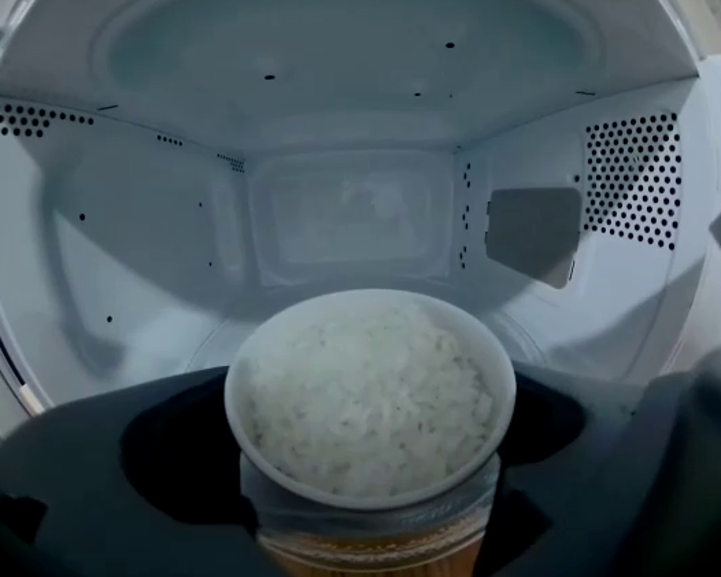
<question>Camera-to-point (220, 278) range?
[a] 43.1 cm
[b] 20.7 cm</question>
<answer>b</answer>
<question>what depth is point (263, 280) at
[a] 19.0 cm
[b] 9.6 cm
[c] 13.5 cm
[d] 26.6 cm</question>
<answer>d</answer>
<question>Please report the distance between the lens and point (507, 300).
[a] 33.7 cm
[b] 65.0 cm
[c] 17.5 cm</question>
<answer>c</answer>
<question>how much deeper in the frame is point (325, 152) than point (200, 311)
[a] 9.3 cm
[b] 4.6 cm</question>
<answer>b</answer>
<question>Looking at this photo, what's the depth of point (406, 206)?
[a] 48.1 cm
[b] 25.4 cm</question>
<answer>b</answer>
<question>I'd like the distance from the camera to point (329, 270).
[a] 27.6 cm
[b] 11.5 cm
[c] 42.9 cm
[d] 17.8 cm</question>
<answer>a</answer>
